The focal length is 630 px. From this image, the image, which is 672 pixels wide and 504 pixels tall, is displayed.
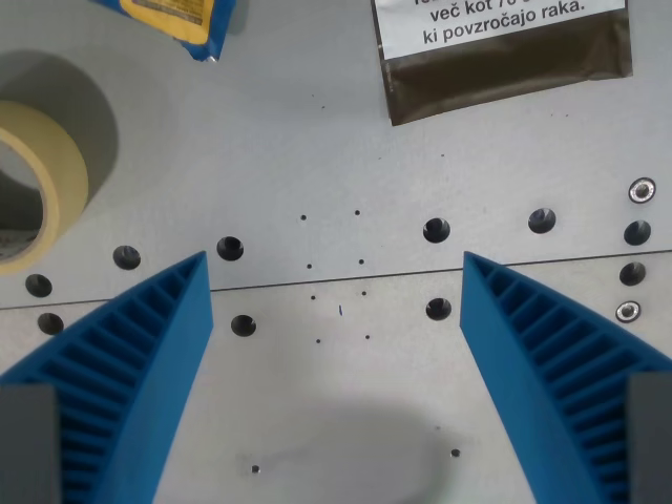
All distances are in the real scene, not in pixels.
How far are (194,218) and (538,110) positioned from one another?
230 millimetres

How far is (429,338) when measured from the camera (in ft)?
1.522

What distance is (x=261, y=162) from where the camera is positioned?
40.7 centimetres

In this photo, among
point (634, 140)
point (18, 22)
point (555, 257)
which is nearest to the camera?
point (18, 22)

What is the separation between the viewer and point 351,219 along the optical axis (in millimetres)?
425

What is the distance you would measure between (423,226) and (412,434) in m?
0.176

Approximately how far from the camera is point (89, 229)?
1.395 ft

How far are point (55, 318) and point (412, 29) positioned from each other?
1.022 ft

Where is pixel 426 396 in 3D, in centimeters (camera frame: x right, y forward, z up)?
(6.7, 48.5, -10.5)

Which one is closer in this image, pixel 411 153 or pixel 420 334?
pixel 411 153

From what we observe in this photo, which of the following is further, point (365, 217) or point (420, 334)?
point (420, 334)

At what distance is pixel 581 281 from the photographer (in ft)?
1.462

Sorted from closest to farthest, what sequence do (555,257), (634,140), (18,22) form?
(18,22)
(634,140)
(555,257)

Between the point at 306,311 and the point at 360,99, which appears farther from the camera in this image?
the point at 306,311

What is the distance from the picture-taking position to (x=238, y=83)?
0.386 meters

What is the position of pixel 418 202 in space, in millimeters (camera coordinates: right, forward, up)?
(52, 420, 37)

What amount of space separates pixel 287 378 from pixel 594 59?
299 millimetres

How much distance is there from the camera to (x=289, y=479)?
0.519m

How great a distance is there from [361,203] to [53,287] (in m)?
0.222

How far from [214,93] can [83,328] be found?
301 mm

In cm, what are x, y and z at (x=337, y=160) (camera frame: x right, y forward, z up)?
(-0.1, 40.7, 6.3)

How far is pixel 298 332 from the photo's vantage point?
0.460 meters

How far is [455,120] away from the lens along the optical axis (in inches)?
15.63
